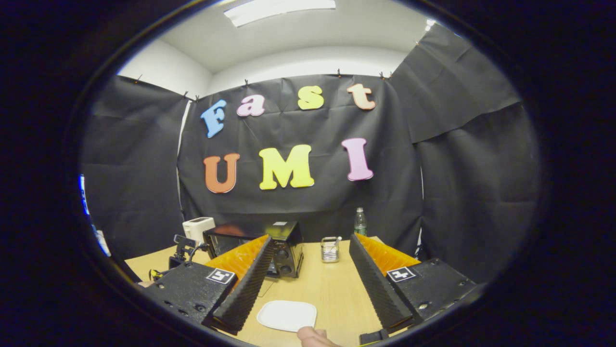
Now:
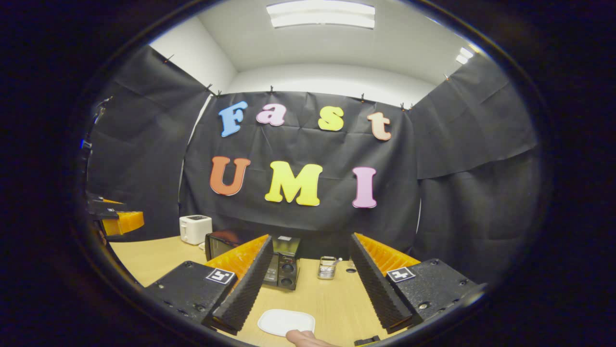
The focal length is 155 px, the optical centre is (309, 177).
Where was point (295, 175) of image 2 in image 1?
[285, 159]
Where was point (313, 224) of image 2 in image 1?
[312, 205]
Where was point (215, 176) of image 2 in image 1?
[209, 176]
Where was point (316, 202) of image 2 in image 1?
[311, 182]
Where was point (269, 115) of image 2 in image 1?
[248, 107]
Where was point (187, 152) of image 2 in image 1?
[179, 160]
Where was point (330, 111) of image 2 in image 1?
[308, 90]
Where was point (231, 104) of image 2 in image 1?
[211, 105]
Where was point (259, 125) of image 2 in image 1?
[241, 119]
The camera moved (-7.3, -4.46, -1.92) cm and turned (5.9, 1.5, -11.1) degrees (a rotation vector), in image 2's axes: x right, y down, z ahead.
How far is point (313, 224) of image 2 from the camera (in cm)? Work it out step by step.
Match in image 1: (312, 205)
Lens distortion: too large to triangulate
Depth ≈ 91.3 cm
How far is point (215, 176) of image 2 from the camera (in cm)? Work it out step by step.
Match in image 1: (209, 176)
Lens distortion: too large to triangulate
Depth ≈ 98.5 cm
